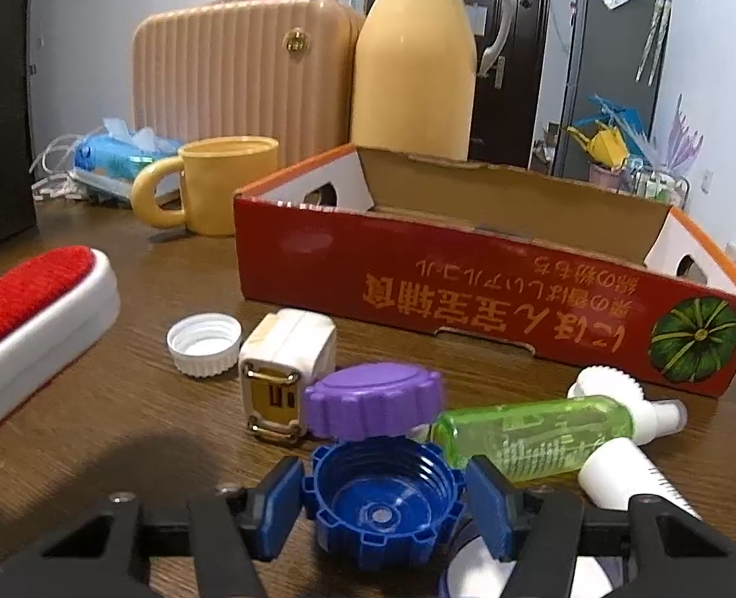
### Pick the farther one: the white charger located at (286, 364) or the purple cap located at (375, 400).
The white charger.

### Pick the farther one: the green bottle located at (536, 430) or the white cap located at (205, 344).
The white cap.

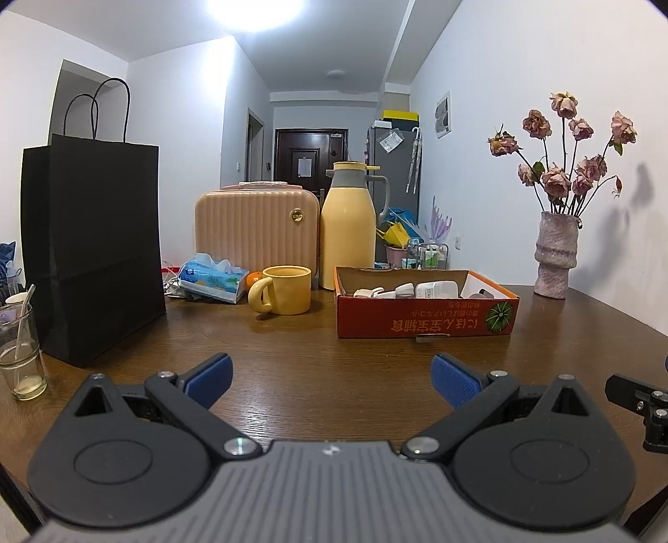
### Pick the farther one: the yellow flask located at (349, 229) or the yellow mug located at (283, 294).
The yellow flask.

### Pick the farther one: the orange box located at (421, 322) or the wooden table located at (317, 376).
The orange box.

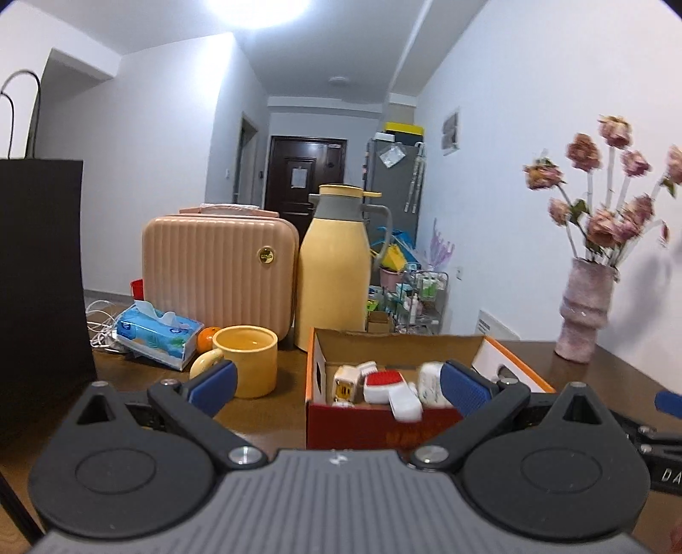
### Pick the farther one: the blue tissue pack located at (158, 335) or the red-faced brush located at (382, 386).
The blue tissue pack.

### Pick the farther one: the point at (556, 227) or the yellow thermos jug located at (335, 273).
The point at (556, 227).

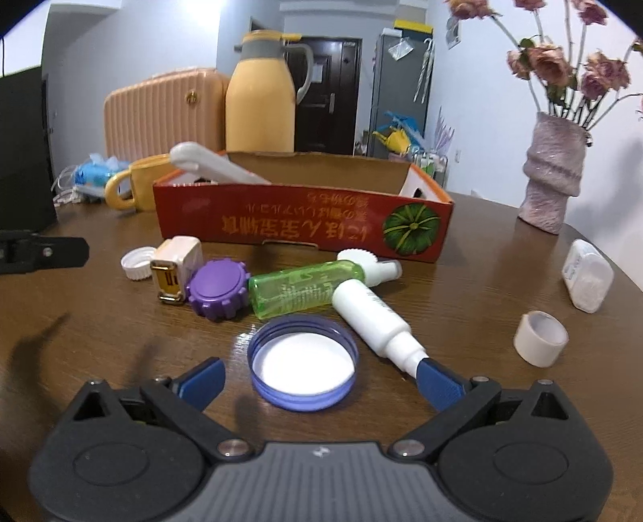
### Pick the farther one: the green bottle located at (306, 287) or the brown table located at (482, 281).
The brown table.

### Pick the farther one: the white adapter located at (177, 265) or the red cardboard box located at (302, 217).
The red cardboard box.

